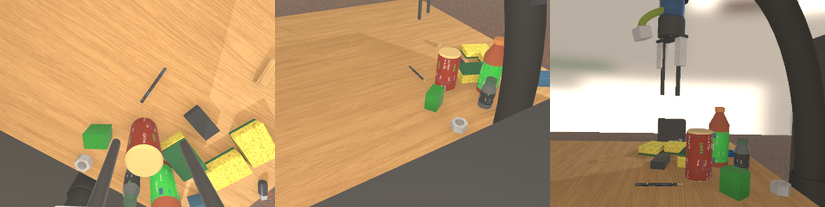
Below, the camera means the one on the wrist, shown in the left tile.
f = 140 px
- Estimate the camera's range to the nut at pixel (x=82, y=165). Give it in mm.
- 377 mm
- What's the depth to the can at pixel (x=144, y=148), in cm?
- 22.1 cm
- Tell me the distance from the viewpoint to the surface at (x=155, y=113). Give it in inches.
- 13.1 in
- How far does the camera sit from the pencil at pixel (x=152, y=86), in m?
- 0.306 m
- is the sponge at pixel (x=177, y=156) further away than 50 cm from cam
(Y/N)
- N
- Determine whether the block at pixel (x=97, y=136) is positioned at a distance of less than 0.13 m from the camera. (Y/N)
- N
